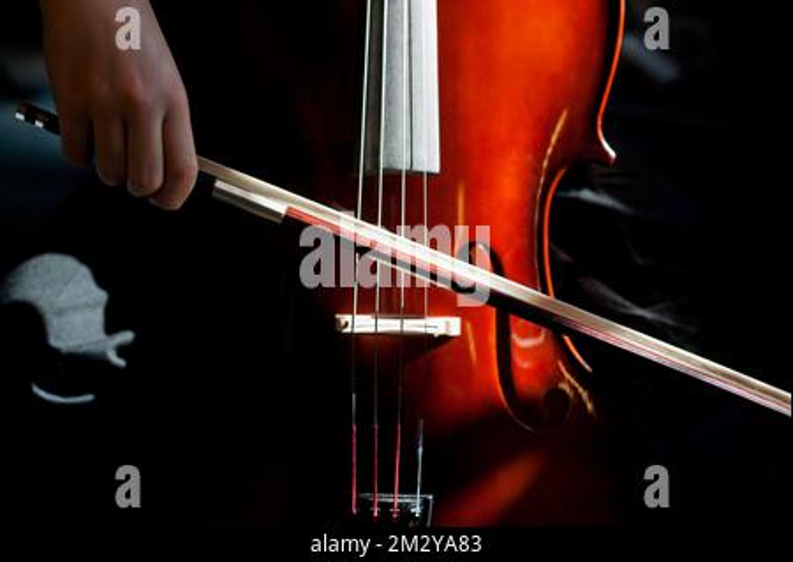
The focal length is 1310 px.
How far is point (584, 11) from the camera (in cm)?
96.3
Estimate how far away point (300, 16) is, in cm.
93.0
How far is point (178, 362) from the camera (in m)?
0.976
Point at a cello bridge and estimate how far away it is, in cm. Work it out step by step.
Position in the image: (399, 325)
Edge pixels: (337, 323), (460, 330)
Span in the image = √((460 - 337)² + (330 - 323)²) = 123 px
True span ≈ 8.6 cm
Distance from the camera = focal length × true span / span in the image = 1310 × 8.6 / 123 = 91.6 cm
